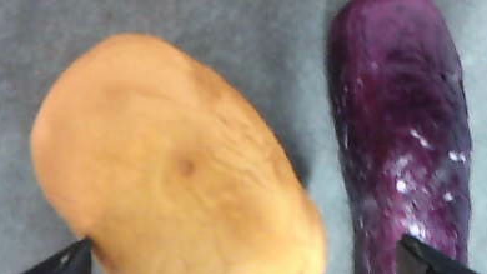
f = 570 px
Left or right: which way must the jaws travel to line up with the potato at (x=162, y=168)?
Left
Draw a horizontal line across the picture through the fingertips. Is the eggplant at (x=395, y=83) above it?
Yes
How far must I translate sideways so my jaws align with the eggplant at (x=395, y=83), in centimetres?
4.5 centimetres to the right
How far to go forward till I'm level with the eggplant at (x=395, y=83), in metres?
0.049 metres
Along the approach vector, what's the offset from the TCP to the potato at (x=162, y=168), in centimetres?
0.8 centimetres
